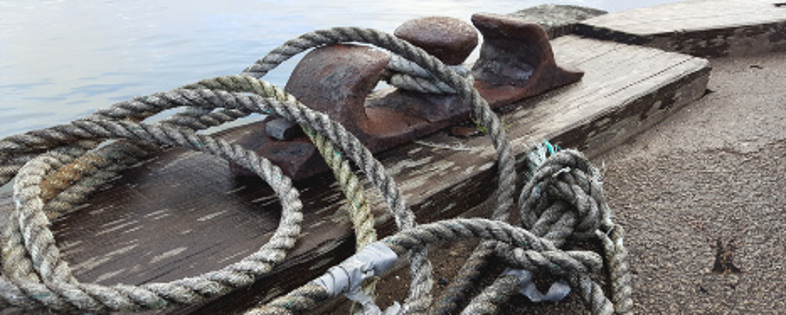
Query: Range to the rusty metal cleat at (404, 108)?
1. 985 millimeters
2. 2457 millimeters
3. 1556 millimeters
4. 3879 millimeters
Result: 3
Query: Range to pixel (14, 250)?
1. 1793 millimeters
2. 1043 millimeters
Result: 2
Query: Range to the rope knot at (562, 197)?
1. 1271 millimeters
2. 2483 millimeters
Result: 1
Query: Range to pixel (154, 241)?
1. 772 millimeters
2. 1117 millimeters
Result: 2
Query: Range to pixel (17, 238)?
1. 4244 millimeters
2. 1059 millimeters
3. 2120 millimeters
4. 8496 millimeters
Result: 2
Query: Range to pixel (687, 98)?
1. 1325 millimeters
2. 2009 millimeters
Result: 2
